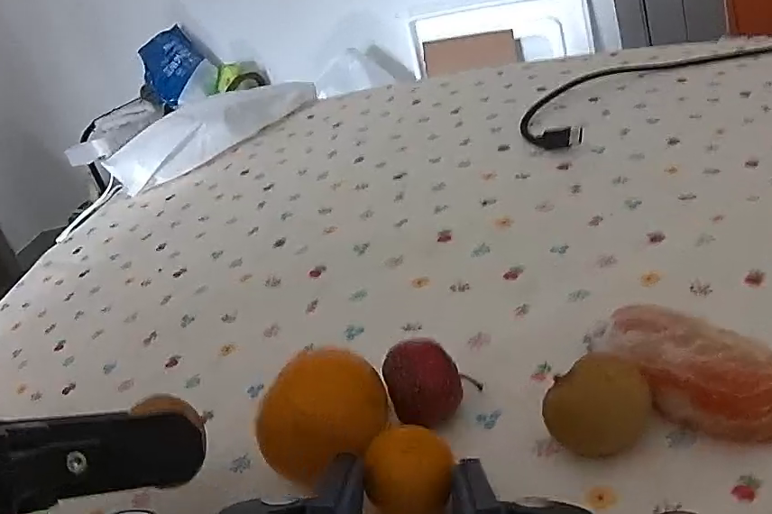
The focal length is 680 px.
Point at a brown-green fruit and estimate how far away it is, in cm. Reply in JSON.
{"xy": [597, 406], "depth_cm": 16.2}
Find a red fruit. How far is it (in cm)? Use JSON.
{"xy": [423, 380], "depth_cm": 18.7}
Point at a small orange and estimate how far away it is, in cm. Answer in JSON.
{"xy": [409, 478], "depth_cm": 13.3}
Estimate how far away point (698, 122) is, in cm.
31.3
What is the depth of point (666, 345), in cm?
16.8
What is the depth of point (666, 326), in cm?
17.5
